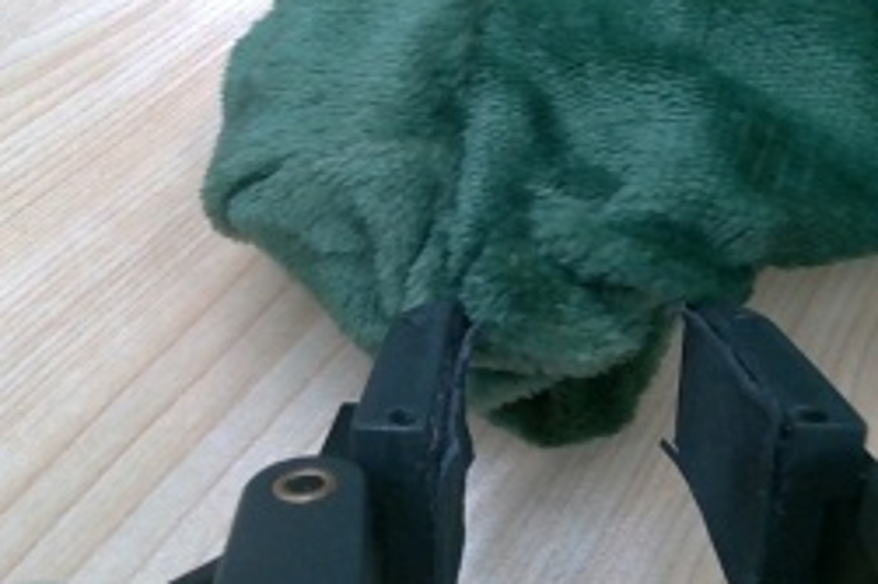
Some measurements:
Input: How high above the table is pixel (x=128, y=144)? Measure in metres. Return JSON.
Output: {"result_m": 0.000}
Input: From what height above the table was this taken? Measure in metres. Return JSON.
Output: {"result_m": 0.149}
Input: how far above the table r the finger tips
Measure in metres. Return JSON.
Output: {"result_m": 0.041}
